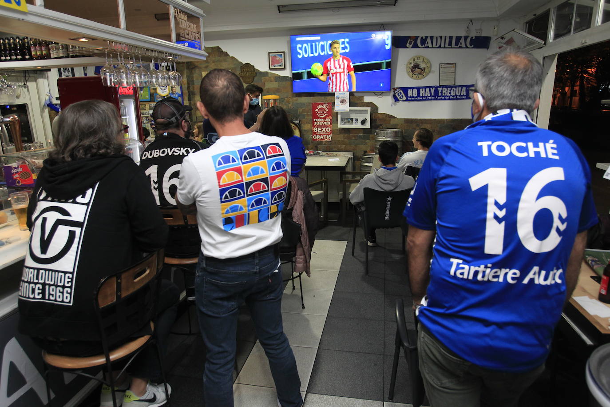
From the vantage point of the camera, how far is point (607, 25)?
2.92m

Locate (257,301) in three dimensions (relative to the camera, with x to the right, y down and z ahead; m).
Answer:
(-0.19, 0.40, 1.55)

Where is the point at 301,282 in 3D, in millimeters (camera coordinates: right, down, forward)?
(-28, 582, 2797)

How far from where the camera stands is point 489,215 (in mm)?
934

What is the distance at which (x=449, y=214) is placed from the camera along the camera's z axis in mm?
993

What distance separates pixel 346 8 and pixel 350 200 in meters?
3.09

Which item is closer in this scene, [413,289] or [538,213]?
[538,213]

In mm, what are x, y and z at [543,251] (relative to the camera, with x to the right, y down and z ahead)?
(585, 117, 931)

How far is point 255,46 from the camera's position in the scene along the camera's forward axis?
18.4 feet

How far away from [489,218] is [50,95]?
631 cm

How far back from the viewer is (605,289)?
1422mm

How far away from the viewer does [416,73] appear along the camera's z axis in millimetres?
5211

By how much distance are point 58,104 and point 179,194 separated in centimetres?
520

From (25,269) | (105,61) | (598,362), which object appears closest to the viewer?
(598,362)

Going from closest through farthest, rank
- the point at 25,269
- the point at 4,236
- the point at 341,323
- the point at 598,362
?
the point at 598,362, the point at 25,269, the point at 4,236, the point at 341,323

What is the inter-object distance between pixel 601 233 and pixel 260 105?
439 centimetres

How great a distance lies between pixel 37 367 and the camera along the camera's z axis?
1635 mm

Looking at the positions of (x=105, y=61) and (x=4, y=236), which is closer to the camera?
(x=4, y=236)

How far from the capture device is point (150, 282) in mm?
1545

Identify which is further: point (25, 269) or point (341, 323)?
point (341, 323)

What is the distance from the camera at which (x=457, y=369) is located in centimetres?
101

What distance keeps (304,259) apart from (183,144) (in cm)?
106

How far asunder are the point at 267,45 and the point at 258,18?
41cm
